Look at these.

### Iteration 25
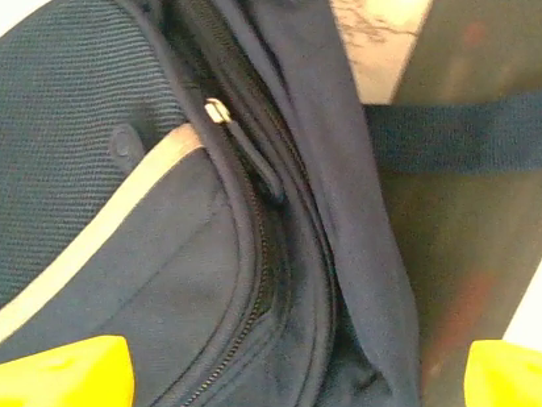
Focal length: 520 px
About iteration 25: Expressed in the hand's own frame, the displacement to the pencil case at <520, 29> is 82 mm right, 33 mm up and 126 mm forward.

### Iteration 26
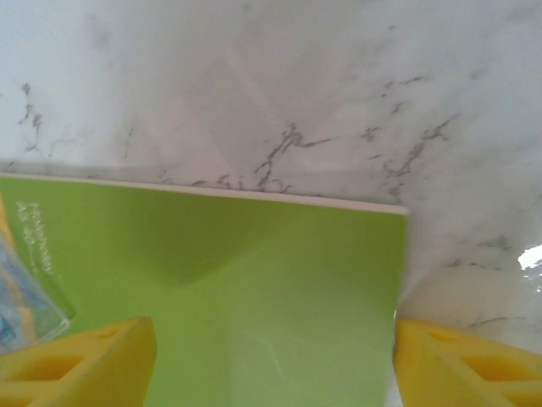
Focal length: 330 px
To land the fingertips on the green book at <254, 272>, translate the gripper 6 mm left, 12 mm up and 11 mm forward.

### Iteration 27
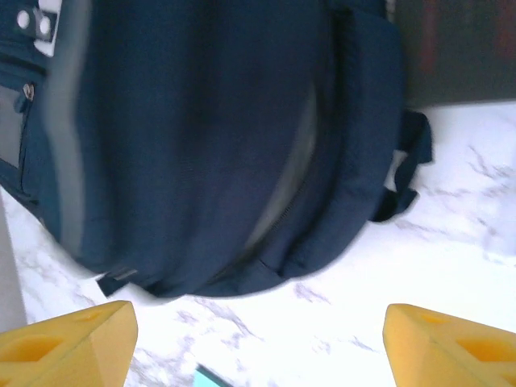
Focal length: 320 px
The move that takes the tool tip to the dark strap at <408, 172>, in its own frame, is 89 mm right, 1 mm up and 108 mm forward.

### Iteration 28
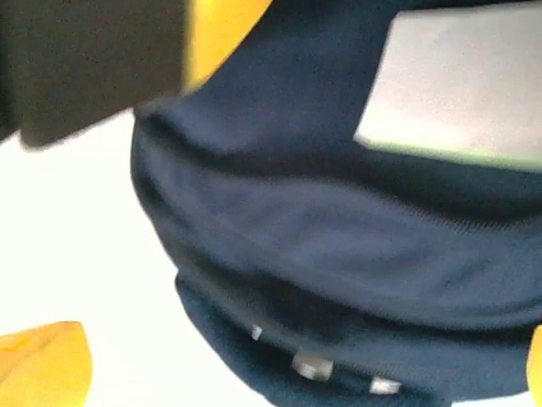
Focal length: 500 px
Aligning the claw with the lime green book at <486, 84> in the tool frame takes 60 mm right and 18 mm up.
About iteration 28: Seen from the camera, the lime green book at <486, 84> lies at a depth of 172 mm.
